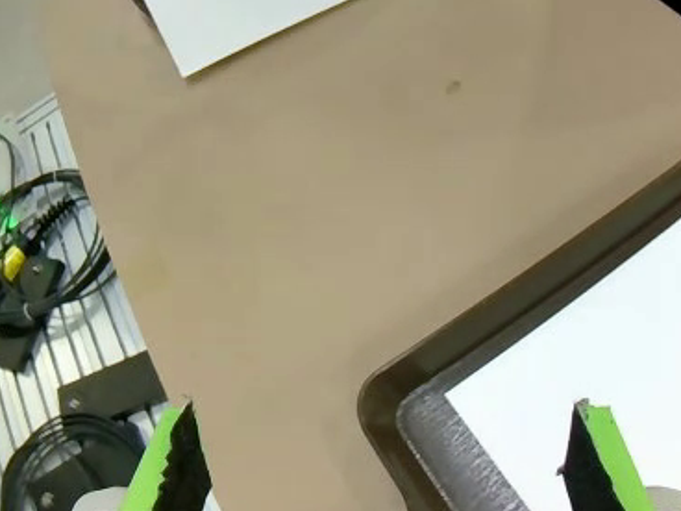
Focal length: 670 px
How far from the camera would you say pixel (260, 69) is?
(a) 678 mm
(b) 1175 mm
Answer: a
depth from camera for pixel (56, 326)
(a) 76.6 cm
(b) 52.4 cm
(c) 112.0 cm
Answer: a
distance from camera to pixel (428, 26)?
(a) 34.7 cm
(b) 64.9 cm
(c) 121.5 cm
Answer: b
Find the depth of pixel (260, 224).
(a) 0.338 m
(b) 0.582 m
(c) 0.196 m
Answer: b
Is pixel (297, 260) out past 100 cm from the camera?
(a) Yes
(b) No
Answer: b
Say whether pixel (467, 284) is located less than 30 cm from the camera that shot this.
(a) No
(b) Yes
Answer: a
